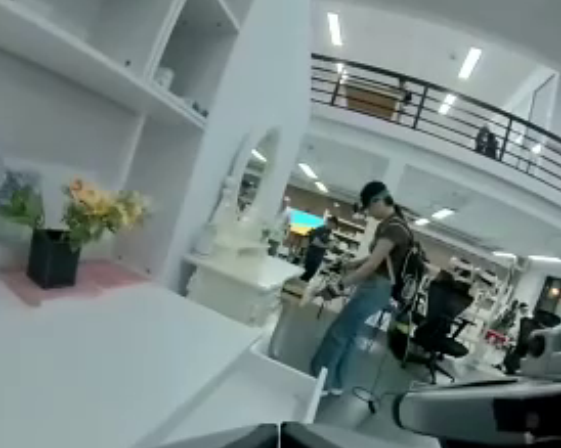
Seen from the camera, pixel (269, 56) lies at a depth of 168 cm.
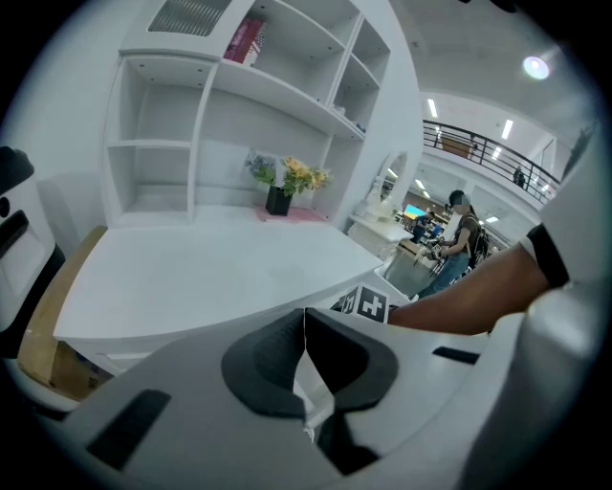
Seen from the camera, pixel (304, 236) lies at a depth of 60 cm.
